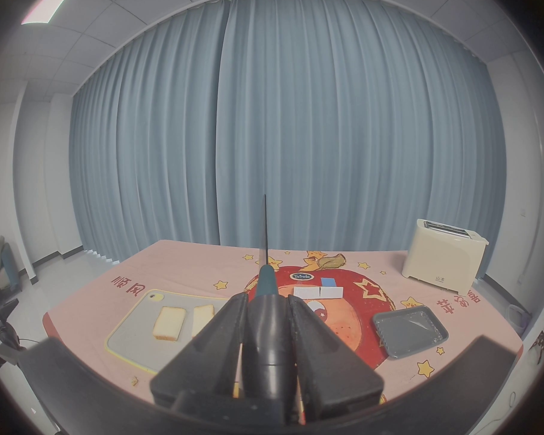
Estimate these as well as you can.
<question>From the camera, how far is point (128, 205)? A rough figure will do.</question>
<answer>120 cm</answer>
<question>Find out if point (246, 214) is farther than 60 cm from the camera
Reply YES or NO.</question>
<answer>YES</answer>
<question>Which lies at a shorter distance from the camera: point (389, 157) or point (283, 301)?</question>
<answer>point (283, 301)</answer>
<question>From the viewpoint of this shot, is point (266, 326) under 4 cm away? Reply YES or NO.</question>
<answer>NO</answer>
